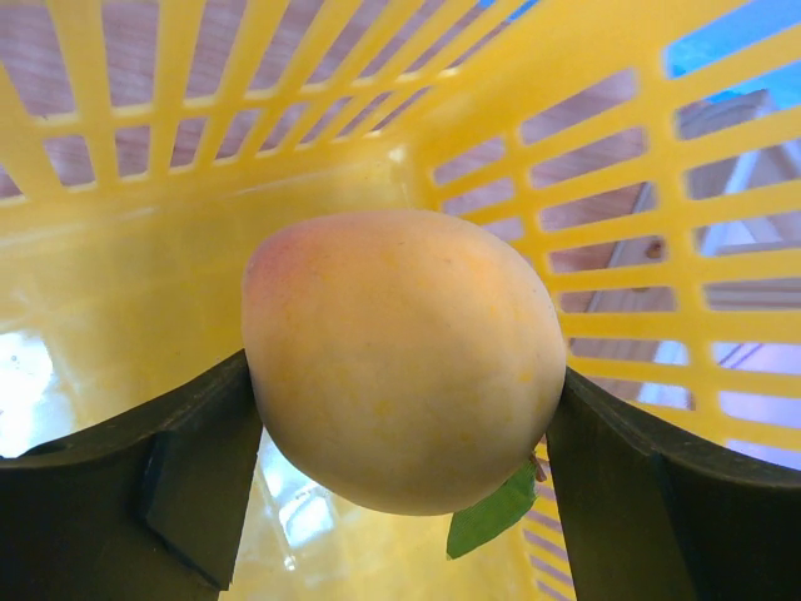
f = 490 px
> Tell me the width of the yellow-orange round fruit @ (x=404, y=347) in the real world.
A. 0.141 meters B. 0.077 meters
B.
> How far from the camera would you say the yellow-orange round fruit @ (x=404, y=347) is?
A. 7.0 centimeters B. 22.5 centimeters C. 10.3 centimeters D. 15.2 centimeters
C.
